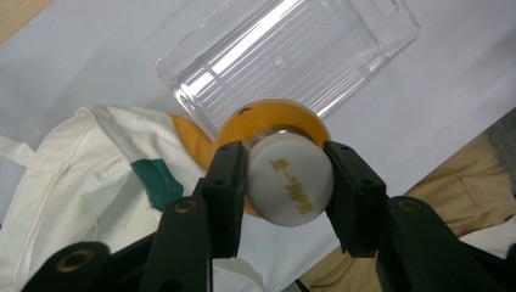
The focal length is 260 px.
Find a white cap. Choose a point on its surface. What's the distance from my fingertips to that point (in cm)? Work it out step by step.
Where the fingertips would meet: pixel (282, 161), depth ≈ 11.2 cm
White cap: pixel (289, 166), depth ≈ 8.8 cm
Ahead = object depth - fingertip depth = 8.8 - 11.2 = -2.4 cm
Right of the fingertips ≈ 0.0 cm
Down from the fingertips ≈ 0.0 cm
Distance = sqrt(ahead^2 + right^2 + down^2) = sqrt((-2.4)^2 + 0.0^2 + 0.0^2) = 2.4 cm
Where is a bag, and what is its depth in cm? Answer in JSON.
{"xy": [112, 167], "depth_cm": 27.4}
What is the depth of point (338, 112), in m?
0.368
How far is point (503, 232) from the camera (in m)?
0.445
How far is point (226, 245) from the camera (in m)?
0.077
